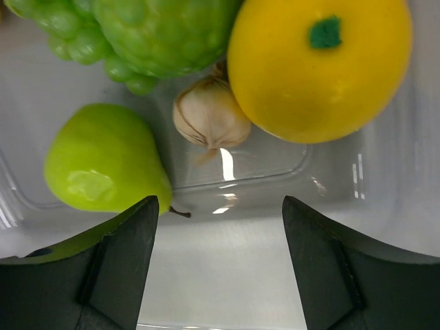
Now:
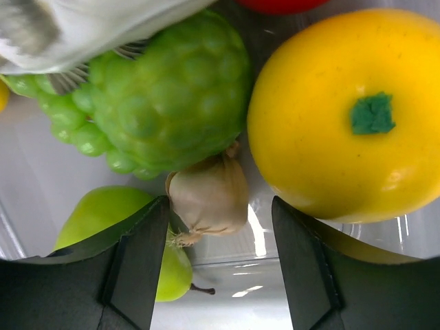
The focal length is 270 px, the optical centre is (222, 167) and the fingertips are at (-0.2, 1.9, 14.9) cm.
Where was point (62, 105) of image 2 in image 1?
[62, 10]
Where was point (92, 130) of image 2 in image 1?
[90, 36]
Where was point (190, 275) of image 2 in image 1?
[170, 198]
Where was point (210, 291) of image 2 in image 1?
[186, 214]
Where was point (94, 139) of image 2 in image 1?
[94, 43]
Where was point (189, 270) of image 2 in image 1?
[169, 192]
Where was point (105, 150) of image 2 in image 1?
[104, 56]
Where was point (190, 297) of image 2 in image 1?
[170, 220]
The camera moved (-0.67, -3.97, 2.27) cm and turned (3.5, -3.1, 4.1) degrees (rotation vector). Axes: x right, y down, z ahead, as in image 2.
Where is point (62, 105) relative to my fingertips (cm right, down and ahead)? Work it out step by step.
Same point in image 1: (62, 10)
Lens distortion: small
Corrected for the turn = (62, 10) rotated by (-3.5, 3.1, -4.1) degrees = (76, 46)
Disparity in y = 46 - 105 = -59 px
Pixels from centre = 46 - 167 = -121 px
Depth = (focal length * move down - pixels from centre * move ahead) / disparity = (270 * (-3.97) - (-121) * 2.27) / (-59) = (-1071.9 - (-274.67)) / (-59) = -797.23 / (-59) = 13.5 cm
Right of the camera = (x - centre x) * depth / focal length = (62 - 222) * 13.5 / 270 = -8.0 cm
Down from the camera = (y - centre y) * depth / focal length = (105 - 167) * 13.5 / 270 = -3.1 cm
Offset = (right, down, depth) - fingertips = (-8.0, -3.1, 13.5) - (-0.2, 1.9, 14.9) = (-7.8, -5.0, -1.4) cm
If I closed now, would that point be between the fingertips? no
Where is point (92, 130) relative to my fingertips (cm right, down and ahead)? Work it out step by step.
Same point in image 1: (90, 36)
Lens distortion: small
Corrected for the turn = (90, 36) rotated by (-3.5, 3.1, -4.1) degrees = (103, 67)
Disparity in y = 67 - 130 = -63 px
Pixels from centre = 67 - 167 = -100 px
Depth = (focal length * move down - pixels from centre * move ahead) / disparity = (270 * (-3.97) - (-100) * 2.27) / (-63) = (-1071.9 - (-227)) / (-63) = -844.9 / (-63) = 13.4 cm
Right of the camera = (x - centre x) * depth / focal length = (92 - 222) * 13.4 / 270 = -6.5 cm
Down from the camera = (y - centre y) * depth / focal length = (130 - 167) * 13.4 / 270 = -1.8 cm
Offset = (right, down, depth) - fingertips = (-6.5, -1.8, 13.4) - (-0.2, 1.9, 14.9) = (-6.3, -3.7, -1.5) cm
If I closed now, would that point be between the fingertips? no
